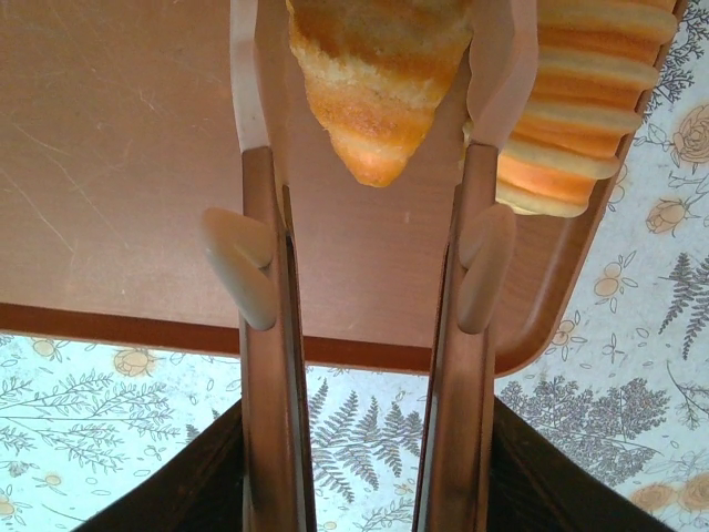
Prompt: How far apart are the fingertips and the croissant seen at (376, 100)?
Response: ~9.6 centimeters.

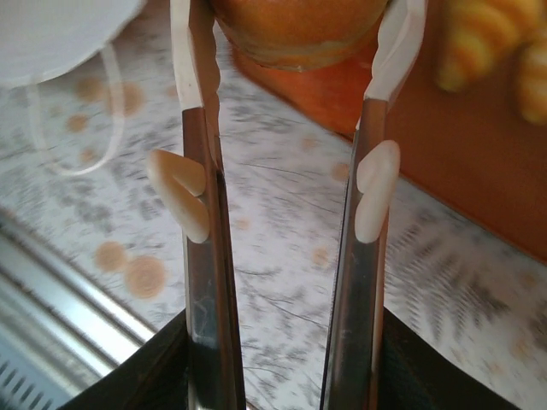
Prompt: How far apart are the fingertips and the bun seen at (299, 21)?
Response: ~9.5 centimeters.

